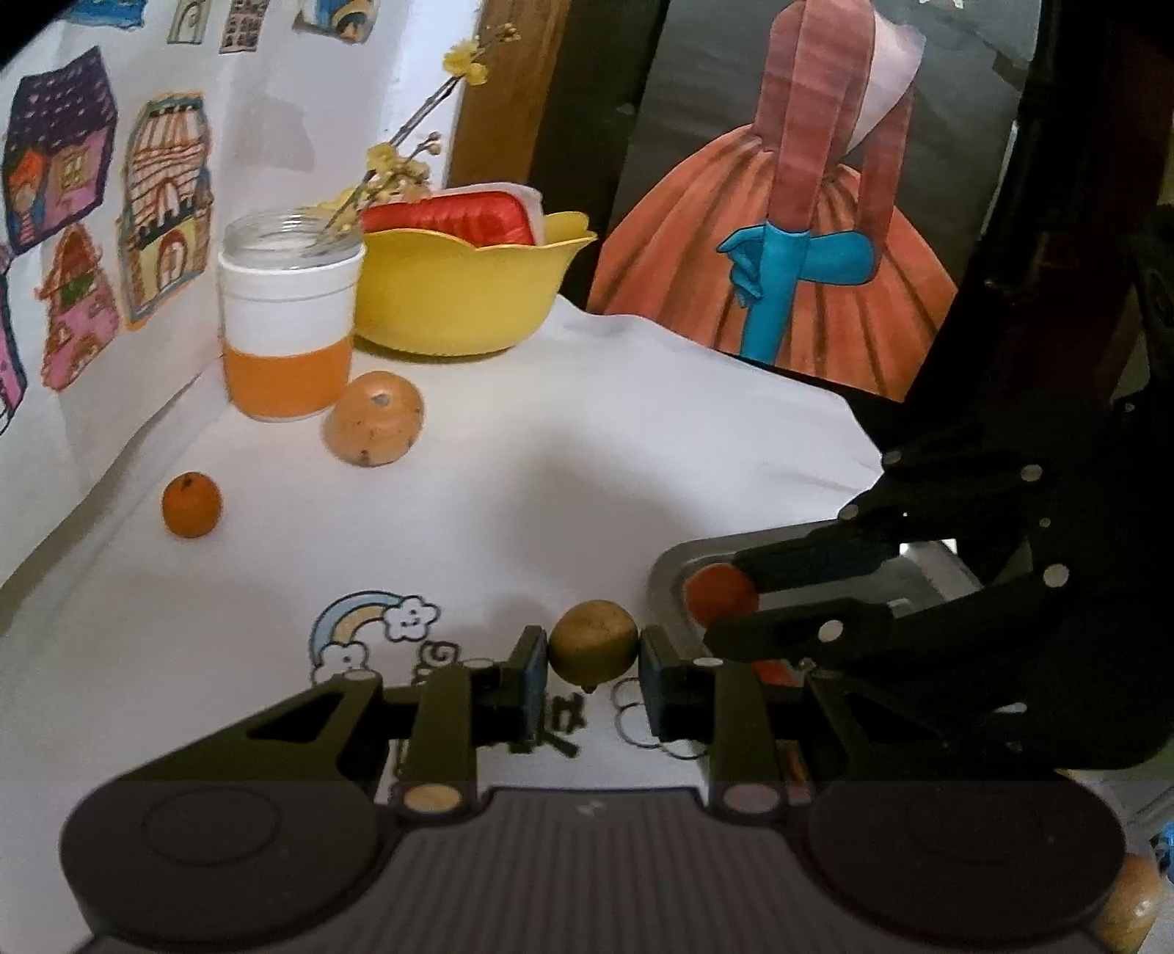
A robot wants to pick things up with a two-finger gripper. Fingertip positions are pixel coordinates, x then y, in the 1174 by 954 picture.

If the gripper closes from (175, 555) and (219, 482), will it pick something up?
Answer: Yes

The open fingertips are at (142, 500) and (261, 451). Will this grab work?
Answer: No

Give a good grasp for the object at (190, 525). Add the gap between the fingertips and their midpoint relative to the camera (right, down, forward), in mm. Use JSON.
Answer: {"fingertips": [[128, 558], [258, 478]], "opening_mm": 76, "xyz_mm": [-173, 3, 191]}

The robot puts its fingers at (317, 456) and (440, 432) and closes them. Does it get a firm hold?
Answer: Yes

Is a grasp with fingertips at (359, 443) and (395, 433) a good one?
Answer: No

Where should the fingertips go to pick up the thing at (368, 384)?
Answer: [[322, 450], [429, 426]]

